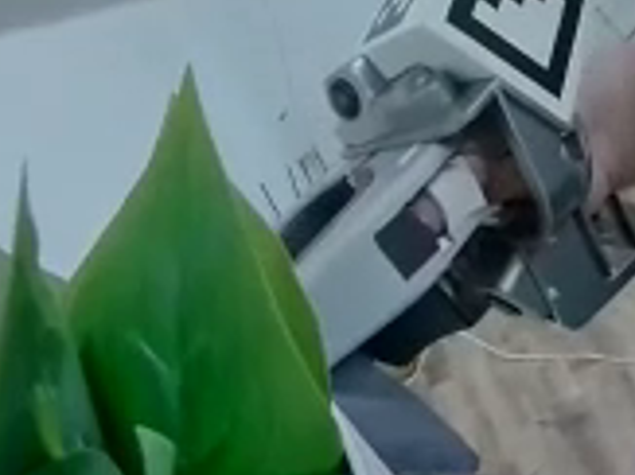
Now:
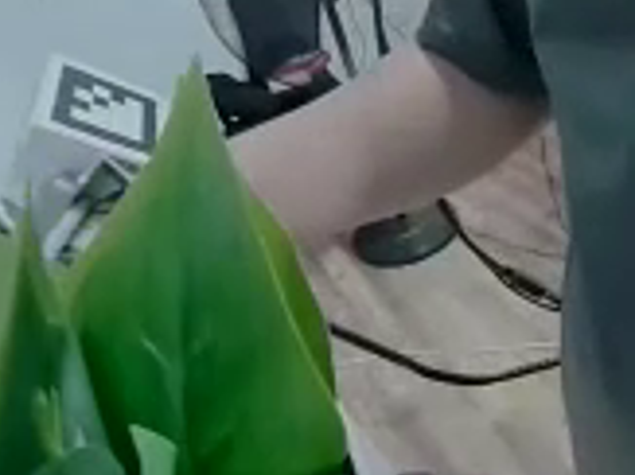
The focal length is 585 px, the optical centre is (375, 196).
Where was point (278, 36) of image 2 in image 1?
hidden
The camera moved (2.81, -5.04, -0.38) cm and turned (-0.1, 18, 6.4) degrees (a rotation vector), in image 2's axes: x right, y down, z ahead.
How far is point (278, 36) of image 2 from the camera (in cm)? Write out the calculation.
Match in image 1: hidden, so can't triangulate
Estimated depth ≈ 237.4 cm
